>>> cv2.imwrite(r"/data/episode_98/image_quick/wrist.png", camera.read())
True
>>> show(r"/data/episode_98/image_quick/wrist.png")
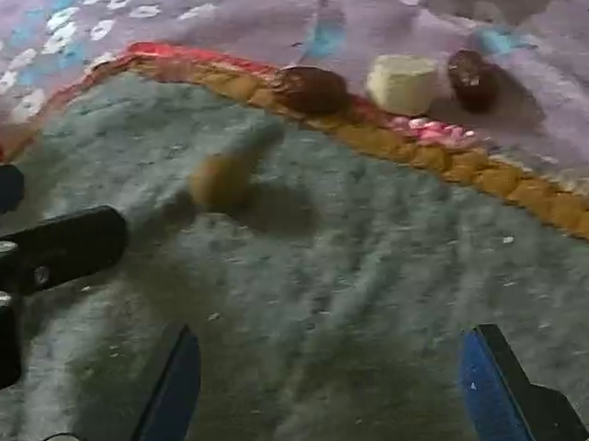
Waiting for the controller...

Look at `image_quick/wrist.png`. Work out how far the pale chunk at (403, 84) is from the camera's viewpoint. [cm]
20.8 centimetres
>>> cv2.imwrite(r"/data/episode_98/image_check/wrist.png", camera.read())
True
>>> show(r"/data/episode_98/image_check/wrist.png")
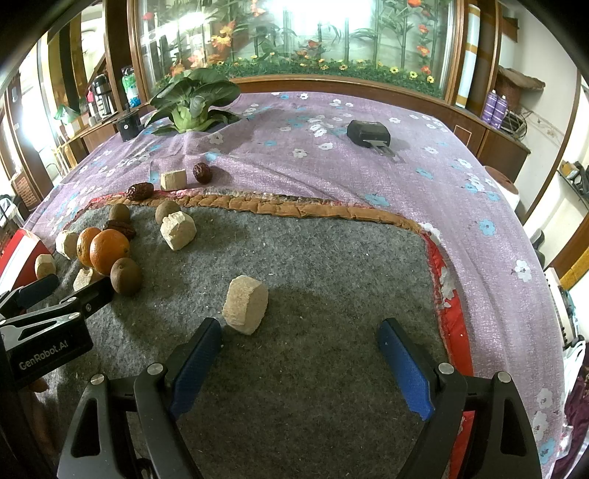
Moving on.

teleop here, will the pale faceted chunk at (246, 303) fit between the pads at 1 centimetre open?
No
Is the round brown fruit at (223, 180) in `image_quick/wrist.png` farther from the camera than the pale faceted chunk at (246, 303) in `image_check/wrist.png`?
Yes
